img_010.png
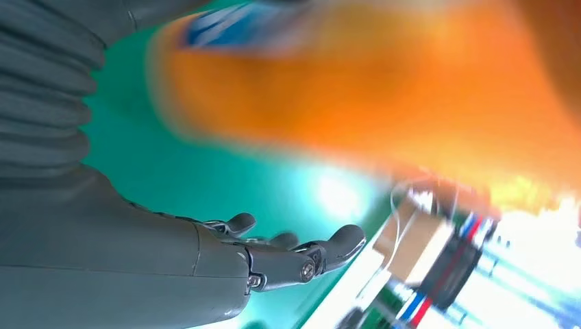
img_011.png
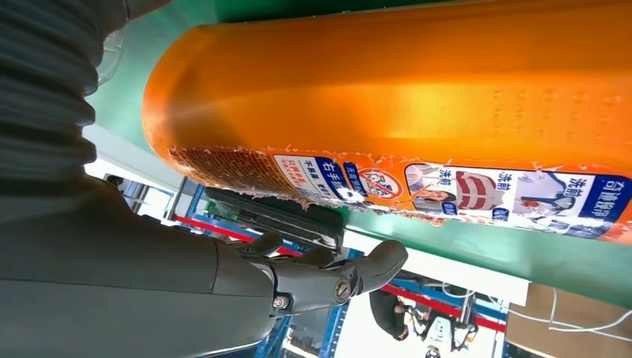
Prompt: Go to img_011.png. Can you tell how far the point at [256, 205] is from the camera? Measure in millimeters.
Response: ~557 millimetres

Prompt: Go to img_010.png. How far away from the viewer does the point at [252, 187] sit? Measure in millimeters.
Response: ~401 millimetres

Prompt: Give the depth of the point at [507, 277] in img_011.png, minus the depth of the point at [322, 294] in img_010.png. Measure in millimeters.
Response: -136 millimetres

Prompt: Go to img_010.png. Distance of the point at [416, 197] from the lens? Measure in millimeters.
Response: ~830 millimetres

